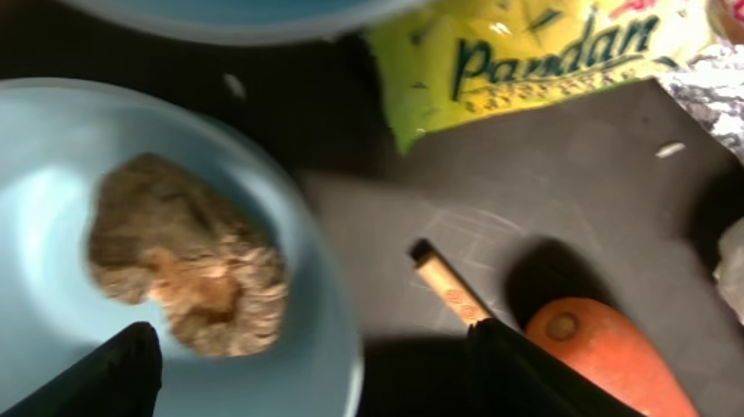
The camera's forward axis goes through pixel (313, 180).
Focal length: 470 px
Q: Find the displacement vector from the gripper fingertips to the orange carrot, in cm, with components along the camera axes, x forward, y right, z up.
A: 2.3, 6.9, -0.5
